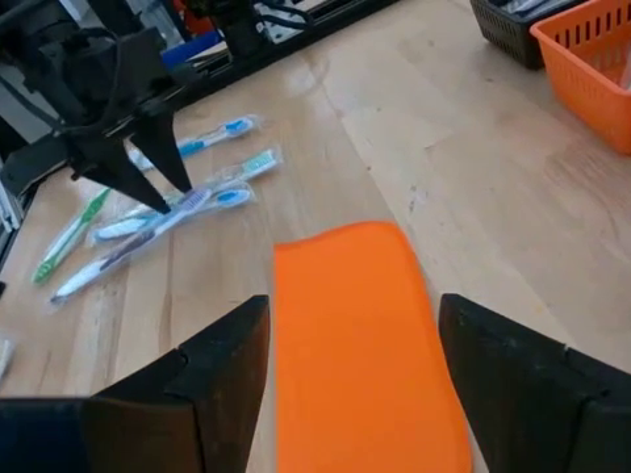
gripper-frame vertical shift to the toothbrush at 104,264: 0.11 metres down
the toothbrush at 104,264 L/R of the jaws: Left
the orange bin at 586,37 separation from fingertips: 0.32 metres
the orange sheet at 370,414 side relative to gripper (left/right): Right
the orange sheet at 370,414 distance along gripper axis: 0.08 metres
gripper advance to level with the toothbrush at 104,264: 0.27 metres
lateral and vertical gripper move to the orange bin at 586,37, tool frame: 0.19 metres to the right, then 0.08 metres up
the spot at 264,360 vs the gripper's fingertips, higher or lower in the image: Lower
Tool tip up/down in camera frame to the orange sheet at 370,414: Down
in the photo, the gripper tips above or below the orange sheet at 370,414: Above
